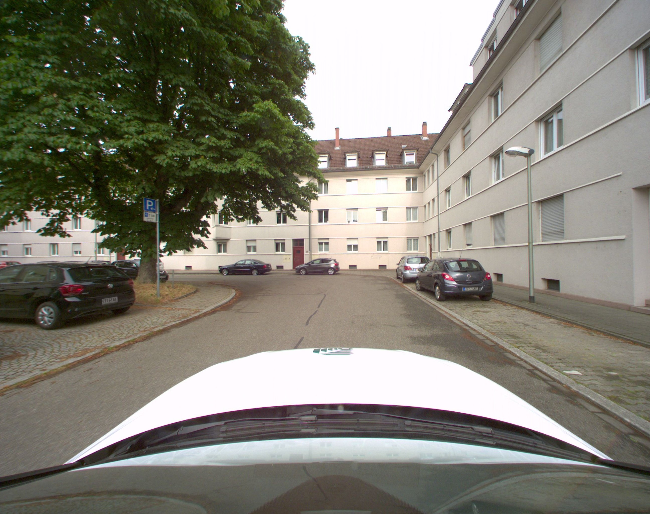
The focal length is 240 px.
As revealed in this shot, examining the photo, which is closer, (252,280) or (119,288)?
(119,288)

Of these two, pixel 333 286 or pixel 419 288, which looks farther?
pixel 333 286

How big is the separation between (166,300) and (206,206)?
5.75 m

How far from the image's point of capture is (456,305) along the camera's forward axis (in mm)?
7349

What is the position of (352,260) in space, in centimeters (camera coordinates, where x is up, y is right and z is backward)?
(-50, 237, -2512)

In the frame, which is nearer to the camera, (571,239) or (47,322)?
(47,322)

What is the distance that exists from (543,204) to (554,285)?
2908 mm

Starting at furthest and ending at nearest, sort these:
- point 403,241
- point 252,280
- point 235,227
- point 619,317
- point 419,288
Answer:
point 235,227 > point 403,241 > point 252,280 > point 419,288 > point 619,317

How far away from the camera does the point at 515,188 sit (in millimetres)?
10201

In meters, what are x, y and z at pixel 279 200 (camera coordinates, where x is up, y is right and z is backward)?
(2.66, -2.48, -11.96)

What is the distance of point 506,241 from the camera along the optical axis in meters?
10.9

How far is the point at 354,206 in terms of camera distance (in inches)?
989

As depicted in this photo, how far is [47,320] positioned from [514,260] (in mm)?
15026

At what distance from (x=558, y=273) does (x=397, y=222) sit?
670 inches

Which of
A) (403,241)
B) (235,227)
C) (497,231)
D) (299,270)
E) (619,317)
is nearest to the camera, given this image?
(619,317)

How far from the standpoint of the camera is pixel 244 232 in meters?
26.4

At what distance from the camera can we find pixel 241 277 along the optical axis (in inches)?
760

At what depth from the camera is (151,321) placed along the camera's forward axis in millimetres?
6140

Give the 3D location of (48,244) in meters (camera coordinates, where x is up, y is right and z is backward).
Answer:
(1.28, -33.80, -29.26)

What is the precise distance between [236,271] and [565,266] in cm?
2167

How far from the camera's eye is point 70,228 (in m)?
29.0

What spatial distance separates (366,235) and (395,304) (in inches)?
696

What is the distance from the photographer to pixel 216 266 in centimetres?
2677
